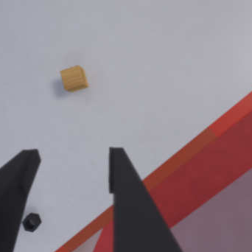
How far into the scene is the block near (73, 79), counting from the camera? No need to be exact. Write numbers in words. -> two hundred thirty-nine millimetres
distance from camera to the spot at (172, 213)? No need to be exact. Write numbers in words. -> nine hundred fourteen millimetres
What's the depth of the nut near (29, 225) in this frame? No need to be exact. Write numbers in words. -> two hundred seventy-one millimetres
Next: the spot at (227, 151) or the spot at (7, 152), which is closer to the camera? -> the spot at (7, 152)
